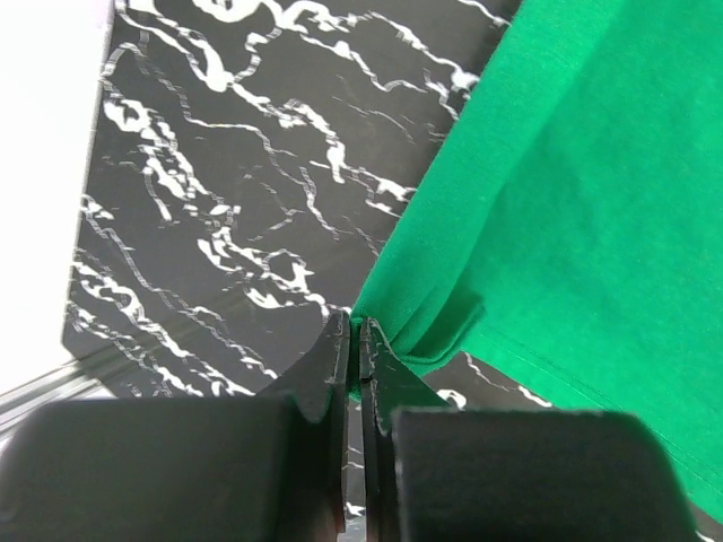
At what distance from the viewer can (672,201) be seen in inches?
7.46

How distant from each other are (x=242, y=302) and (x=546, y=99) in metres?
0.235

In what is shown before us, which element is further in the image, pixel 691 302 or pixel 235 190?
pixel 235 190

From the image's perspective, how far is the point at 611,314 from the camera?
0.212 m

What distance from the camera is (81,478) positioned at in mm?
30

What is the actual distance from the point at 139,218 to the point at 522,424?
0.370 metres

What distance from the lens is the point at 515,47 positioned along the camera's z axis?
18.4cm

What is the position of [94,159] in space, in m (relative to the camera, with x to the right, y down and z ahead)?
(-0.216, -0.093, 0.351)

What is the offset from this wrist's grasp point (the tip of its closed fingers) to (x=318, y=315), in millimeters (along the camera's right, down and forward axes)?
(-28, 8, 146)

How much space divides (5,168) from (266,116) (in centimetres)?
20.4

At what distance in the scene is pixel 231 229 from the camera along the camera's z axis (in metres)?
0.308

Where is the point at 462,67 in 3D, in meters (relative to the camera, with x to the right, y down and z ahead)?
(0.049, -0.102, 0.214)

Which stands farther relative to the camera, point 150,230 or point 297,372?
point 150,230

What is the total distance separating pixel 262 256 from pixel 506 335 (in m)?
0.167

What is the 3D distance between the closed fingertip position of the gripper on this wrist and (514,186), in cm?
11.4

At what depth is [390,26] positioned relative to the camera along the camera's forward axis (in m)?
0.223

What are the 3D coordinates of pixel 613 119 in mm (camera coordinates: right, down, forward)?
(109, -68, 189)

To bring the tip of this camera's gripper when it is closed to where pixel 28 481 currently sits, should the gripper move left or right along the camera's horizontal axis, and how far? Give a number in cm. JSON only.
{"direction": "left", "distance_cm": 2.1}

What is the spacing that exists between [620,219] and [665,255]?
0.99 inches

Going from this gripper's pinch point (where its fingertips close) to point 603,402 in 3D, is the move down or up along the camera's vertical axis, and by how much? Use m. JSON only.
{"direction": "down", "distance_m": 0.046}

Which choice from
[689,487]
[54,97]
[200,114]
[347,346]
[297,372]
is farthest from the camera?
[54,97]

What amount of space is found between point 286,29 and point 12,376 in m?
0.433

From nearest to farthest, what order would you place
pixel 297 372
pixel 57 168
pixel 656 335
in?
pixel 297 372, pixel 656 335, pixel 57 168

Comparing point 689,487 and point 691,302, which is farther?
point 691,302

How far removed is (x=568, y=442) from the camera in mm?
33

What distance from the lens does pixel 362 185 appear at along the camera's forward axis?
0.255m

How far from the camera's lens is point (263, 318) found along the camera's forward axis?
31.8cm
